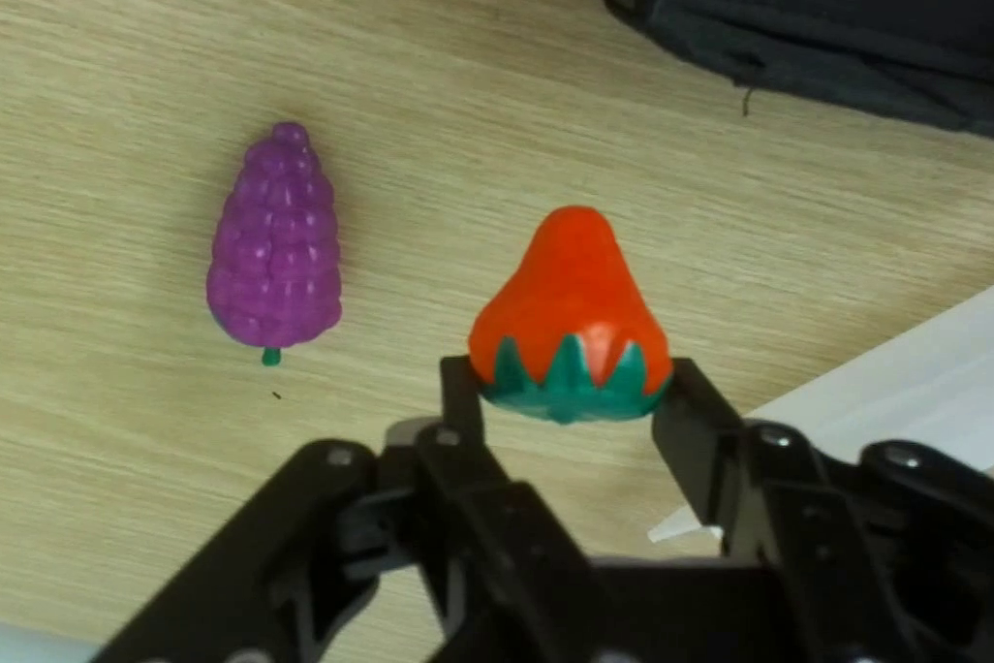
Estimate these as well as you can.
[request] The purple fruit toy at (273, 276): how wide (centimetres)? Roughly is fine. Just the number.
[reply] 4
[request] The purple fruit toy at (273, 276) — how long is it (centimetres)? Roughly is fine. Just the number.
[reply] 9
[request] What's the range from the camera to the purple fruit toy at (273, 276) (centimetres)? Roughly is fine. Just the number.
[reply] 23
